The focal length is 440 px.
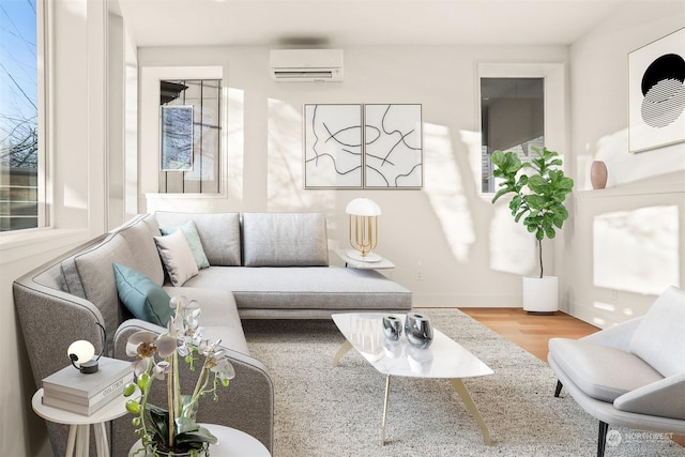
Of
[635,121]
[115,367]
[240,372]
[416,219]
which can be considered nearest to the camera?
[115,367]

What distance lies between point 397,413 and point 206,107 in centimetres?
397

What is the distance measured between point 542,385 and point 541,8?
313cm

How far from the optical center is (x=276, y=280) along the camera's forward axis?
3.22m

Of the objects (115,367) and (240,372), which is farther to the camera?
(240,372)

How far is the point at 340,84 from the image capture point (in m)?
4.49

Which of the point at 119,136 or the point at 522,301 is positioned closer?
the point at 119,136

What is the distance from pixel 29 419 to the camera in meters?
1.46

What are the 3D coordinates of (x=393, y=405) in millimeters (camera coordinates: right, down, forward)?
(247, 857, 2135)

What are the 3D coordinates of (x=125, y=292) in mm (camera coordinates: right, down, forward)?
(-867, 257, 1761)

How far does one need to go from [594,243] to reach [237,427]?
11.9 ft

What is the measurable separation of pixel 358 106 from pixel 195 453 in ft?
13.3

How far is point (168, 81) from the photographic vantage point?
477cm

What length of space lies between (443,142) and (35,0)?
349cm

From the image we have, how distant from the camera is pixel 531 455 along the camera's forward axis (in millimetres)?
1705

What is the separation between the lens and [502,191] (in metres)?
4.13

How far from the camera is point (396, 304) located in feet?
10.2

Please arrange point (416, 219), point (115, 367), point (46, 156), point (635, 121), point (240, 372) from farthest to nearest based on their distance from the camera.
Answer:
point (416, 219)
point (635, 121)
point (46, 156)
point (240, 372)
point (115, 367)

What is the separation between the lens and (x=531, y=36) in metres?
4.33

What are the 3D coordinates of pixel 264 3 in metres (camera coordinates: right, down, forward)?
(-0.65, -1.87, 3.66)

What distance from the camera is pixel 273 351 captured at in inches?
116

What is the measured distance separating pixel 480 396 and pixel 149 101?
13.7 ft
